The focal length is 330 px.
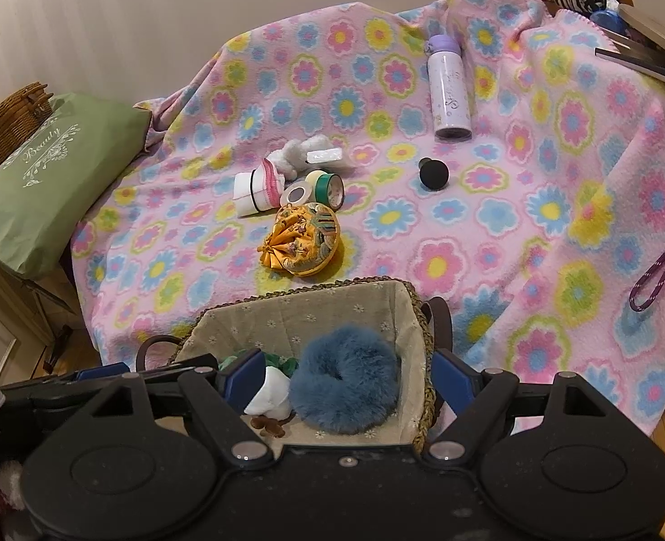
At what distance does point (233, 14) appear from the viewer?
0.52 metres

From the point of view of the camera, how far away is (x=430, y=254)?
33.5 cm

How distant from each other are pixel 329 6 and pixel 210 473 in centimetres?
69.7

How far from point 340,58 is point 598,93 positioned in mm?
440

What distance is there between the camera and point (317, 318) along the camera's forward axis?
0.34m

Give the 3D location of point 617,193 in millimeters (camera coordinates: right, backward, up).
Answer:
(227, -193, 62)

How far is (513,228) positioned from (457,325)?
12.2cm

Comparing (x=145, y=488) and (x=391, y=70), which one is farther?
(x=391, y=70)

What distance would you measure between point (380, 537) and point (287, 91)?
650 mm

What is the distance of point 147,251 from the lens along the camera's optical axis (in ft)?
1.60

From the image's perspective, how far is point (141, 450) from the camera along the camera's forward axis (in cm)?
5.1

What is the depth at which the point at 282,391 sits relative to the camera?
0.30 meters

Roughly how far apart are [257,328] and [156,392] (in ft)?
0.93

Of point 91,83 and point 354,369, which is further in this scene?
point 91,83

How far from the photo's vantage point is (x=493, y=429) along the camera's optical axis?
6.2 cm

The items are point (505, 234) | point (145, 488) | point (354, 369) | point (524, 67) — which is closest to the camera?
point (145, 488)

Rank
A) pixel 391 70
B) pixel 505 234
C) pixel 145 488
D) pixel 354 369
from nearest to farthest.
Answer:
pixel 145 488
pixel 354 369
pixel 505 234
pixel 391 70

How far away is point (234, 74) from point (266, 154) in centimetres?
18.2

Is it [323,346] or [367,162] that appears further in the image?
[367,162]

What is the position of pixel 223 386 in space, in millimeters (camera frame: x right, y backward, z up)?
(-35, -100, -37)

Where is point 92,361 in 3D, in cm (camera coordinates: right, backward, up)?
(-109.0, -120.7, -40.6)

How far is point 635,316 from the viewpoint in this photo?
200 millimetres

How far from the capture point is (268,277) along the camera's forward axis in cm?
37.2
